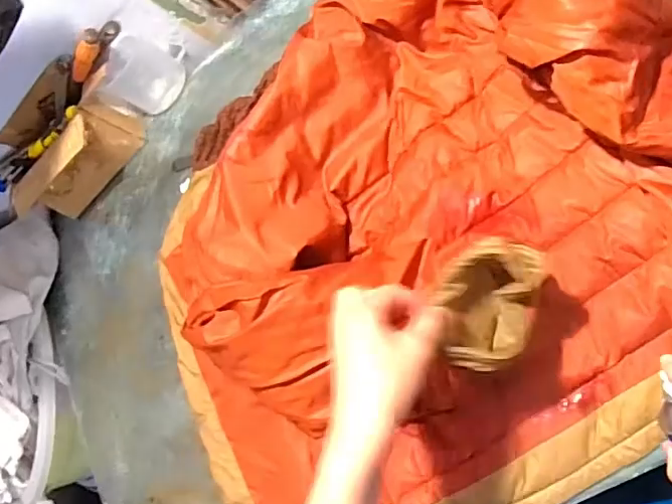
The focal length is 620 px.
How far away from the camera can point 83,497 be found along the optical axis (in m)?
1.303

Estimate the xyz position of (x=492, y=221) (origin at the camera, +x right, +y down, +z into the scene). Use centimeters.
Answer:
(15.1, -3.0, 58.9)

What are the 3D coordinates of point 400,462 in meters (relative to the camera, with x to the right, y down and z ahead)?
(0.057, 0.204, 0.578)

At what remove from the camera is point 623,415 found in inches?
19.58

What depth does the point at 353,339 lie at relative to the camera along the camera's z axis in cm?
42.7

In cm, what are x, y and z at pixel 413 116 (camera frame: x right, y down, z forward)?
(7.7, -14.6, 65.8)

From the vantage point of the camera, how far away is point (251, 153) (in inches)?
25.29

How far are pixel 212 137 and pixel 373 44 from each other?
0.248m

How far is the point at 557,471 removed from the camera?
1.710ft

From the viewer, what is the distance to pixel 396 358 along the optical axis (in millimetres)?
408

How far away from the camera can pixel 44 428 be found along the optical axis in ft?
3.108

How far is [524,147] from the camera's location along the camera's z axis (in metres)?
0.587

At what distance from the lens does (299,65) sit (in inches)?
25.76
